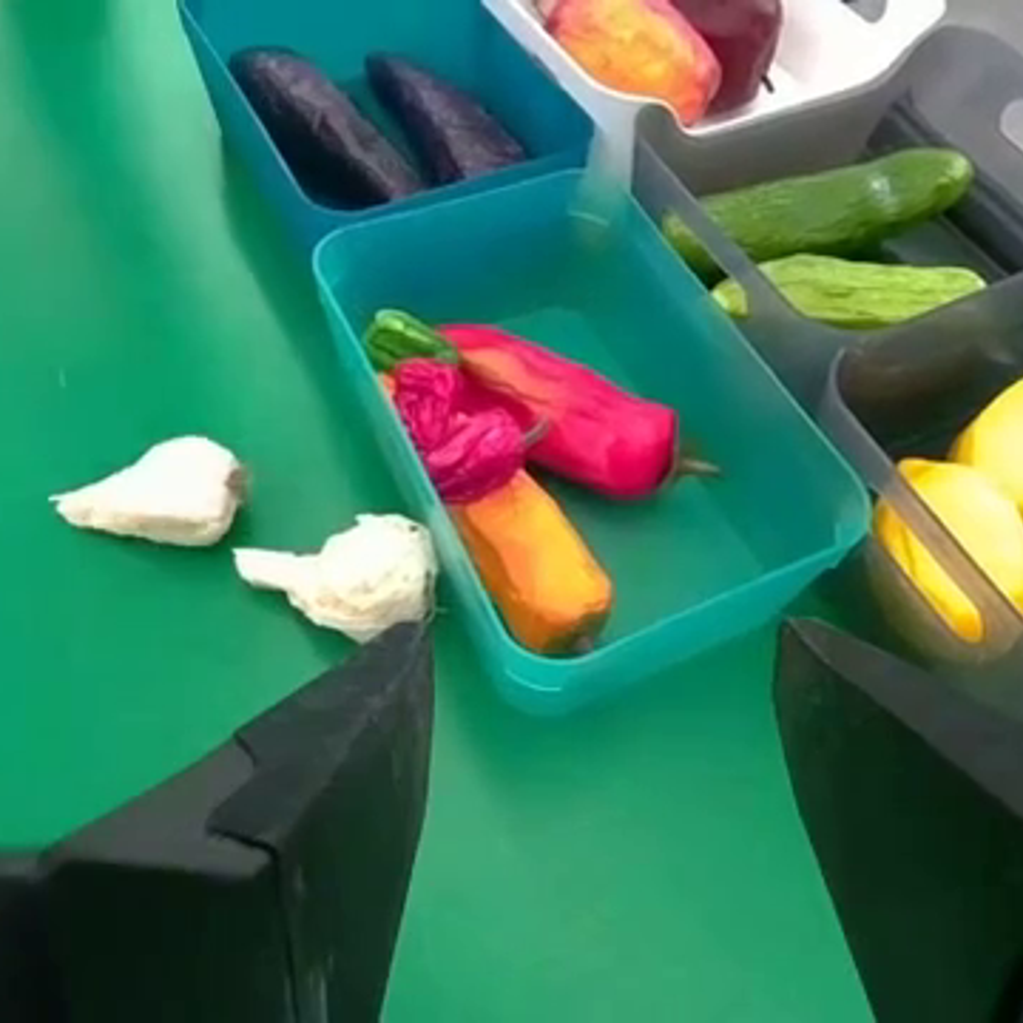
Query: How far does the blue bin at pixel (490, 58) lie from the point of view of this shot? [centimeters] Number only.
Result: 42.2
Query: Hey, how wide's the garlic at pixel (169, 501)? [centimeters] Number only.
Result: 3.1
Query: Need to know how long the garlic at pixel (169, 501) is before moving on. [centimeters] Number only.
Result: 6.0
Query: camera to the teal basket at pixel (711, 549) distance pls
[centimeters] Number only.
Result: 34.6
